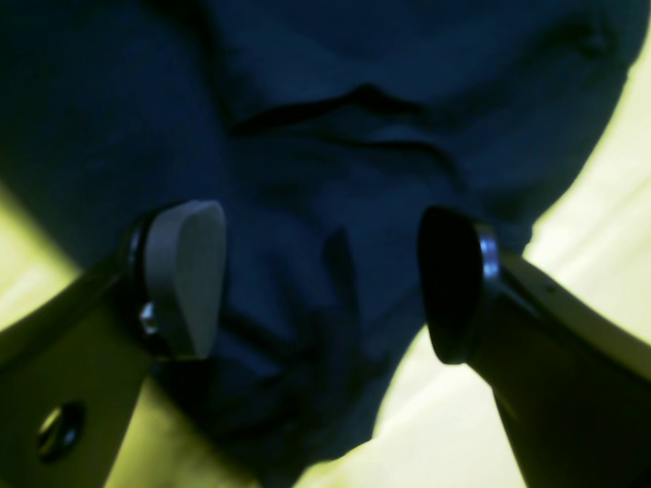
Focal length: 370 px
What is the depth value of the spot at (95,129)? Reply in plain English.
The camera sees the spot at (95,129) at a depth of 14.8 cm.
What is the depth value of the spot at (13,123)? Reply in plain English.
The camera sees the spot at (13,123) at a depth of 13.8 cm.
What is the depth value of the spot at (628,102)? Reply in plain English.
The camera sees the spot at (628,102) at a depth of 25.5 cm.
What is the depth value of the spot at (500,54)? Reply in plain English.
The camera sees the spot at (500,54) at a depth of 21.6 cm.
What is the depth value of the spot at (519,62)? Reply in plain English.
The camera sees the spot at (519,62) at a depth of 22.1 cm.
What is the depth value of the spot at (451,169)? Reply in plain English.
The camera sees the spot at (451,169) at a depth of 19.1 cm.
